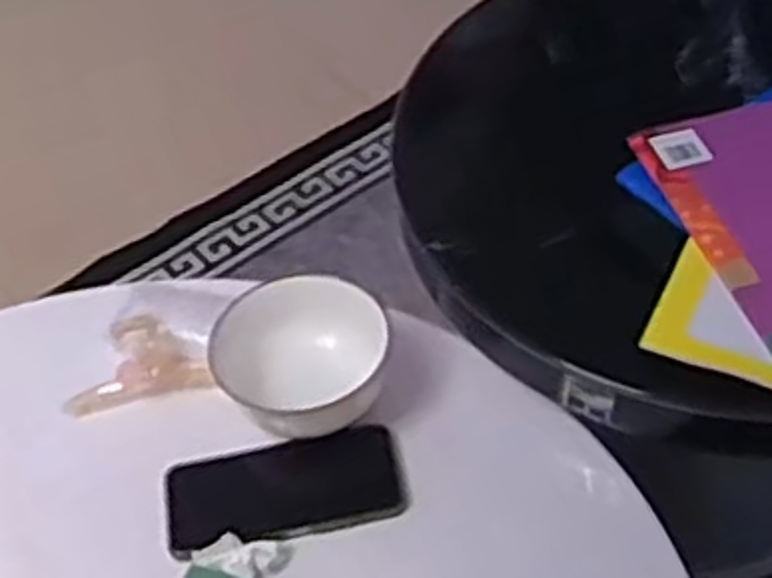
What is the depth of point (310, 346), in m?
0.853
